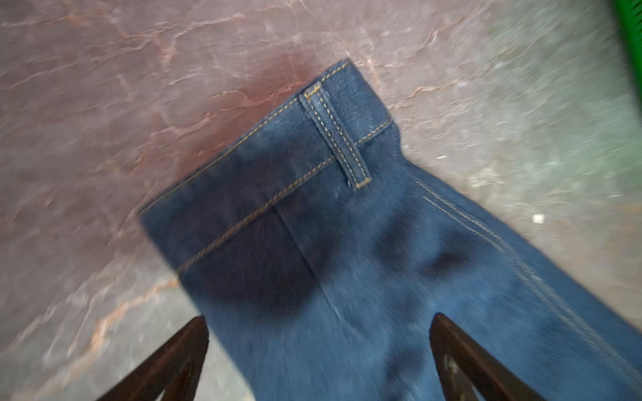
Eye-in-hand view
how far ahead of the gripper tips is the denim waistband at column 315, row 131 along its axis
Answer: 4.4in.
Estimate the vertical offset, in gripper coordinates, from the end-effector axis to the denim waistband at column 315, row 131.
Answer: Up 2.1in.
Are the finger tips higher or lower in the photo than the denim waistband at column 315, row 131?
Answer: Lower.
